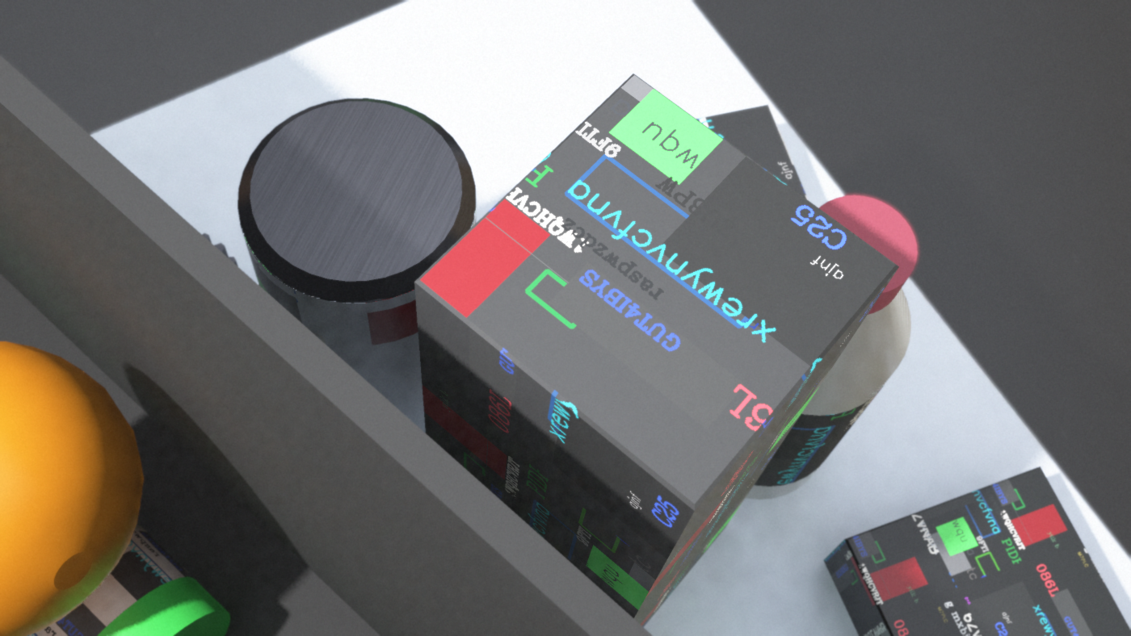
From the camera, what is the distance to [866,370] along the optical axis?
359mm

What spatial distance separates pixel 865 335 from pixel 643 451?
12.7 cm

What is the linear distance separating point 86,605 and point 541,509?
145mm

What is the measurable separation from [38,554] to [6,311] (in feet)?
0.57

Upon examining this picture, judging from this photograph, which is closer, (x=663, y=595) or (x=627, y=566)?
(x=627, y=566)

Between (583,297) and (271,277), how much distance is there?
12.1 cm

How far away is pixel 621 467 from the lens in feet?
0.82

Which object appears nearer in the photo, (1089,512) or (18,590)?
(18,590)

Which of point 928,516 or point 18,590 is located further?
point 928,516

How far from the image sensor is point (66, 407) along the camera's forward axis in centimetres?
31.9

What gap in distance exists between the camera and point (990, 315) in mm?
1402

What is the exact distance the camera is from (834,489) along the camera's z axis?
17.84 inches

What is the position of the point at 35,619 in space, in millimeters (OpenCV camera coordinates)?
(-134, 76, 322)

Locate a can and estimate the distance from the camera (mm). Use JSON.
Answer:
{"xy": [357, 229], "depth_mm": 346}

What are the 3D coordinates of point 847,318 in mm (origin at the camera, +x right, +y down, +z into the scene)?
(58, 0, 260)

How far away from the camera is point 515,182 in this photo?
498 millimetres

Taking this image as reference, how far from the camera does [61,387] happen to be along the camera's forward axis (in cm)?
32.3

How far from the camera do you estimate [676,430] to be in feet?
0.81
